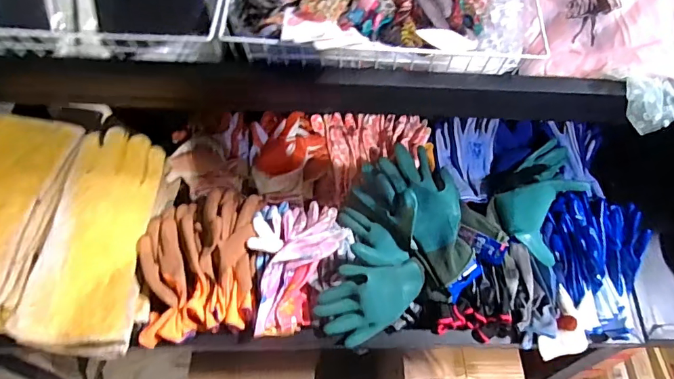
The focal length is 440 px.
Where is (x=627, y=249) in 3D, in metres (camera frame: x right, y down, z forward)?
(0.527, 0.108, 0.757)

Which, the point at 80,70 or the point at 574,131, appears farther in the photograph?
the point at 574,131

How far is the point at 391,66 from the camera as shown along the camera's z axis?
1.756 ft

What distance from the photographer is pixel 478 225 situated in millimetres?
715

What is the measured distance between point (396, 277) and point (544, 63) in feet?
1.316

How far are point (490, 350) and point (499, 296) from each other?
224 millimetres

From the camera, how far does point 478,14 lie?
536mm

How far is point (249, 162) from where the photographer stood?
2.855 feet

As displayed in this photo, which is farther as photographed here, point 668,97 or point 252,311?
point 252,311

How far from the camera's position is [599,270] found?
2.372 ft

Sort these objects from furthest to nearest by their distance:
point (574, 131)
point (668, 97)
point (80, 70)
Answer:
point (574, 131)
point (80, 70)
point (668, 97)

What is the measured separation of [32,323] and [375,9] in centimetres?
68.0

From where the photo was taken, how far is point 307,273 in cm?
78.2

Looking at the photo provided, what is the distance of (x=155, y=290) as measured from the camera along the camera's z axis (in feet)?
2.470

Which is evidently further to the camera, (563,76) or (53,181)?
(53,181)

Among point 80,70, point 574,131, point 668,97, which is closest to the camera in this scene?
point 668,97

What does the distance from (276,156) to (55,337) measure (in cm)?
44.1

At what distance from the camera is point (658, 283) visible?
841mm

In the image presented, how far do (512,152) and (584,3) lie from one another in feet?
1.174

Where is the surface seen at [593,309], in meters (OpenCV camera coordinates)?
(0.437, 0.202, 0.725)

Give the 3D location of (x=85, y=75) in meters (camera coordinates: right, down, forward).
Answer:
(-0.395, -0.184, 0.728)

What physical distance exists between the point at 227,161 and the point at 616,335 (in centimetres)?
74.1

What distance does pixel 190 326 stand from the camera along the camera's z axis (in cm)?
75.2
